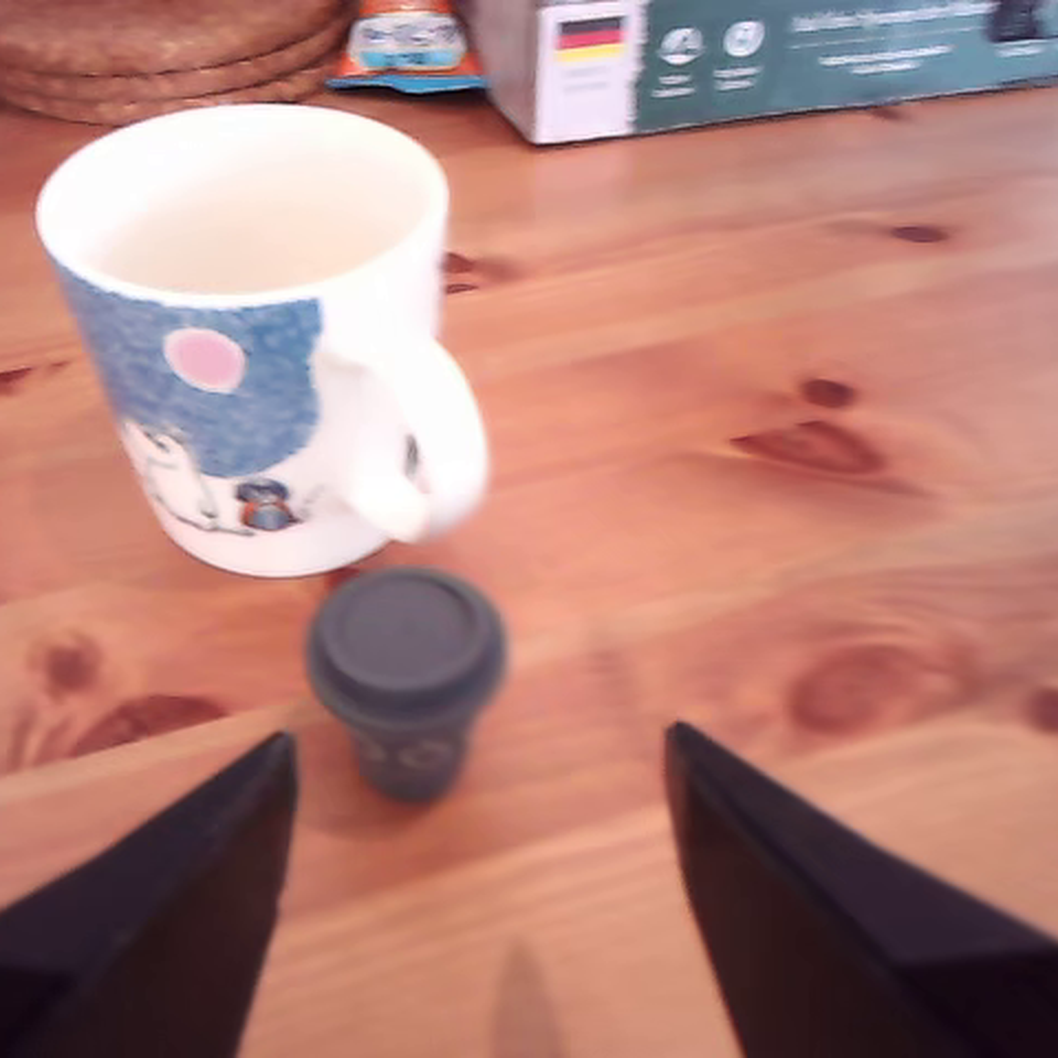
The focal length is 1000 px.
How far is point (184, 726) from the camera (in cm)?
21.0
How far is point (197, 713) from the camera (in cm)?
21.2
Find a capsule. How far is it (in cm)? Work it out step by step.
Pixel: (406, 675)
Endpoints: (310, 636), (481, 713)
Apparent size = √((481 - 310)² + (713 - 636)²) = 188 px
Real size ≈ 3.3 cm
Distance = focal length · real size / apparent size = 1000 · 3.3 / 188 = 17.6 cm
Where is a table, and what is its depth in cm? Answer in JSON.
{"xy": [871, 329], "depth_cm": 31.4}
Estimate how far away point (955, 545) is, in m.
0.248
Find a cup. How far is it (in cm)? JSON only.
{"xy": [254, 329], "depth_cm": 18.1}
